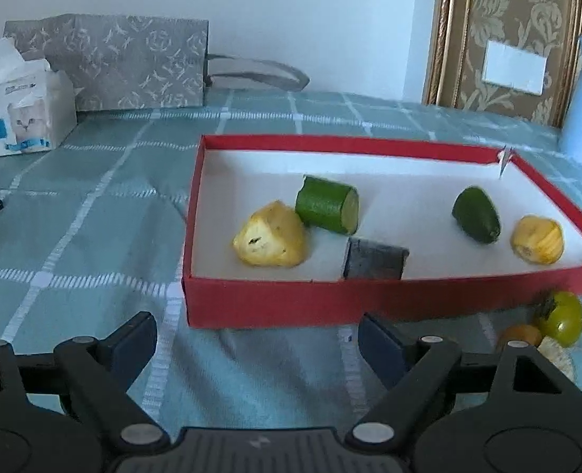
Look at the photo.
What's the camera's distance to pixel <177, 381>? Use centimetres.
Somewhere near 16.3 cm.
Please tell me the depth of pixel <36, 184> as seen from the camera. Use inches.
11.6 in from the camera.
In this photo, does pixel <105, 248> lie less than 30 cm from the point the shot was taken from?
yes
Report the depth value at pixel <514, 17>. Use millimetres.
Estimated at 637 mm.
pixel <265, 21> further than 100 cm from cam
no
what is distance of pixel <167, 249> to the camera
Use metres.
Roughly 0.242 m.
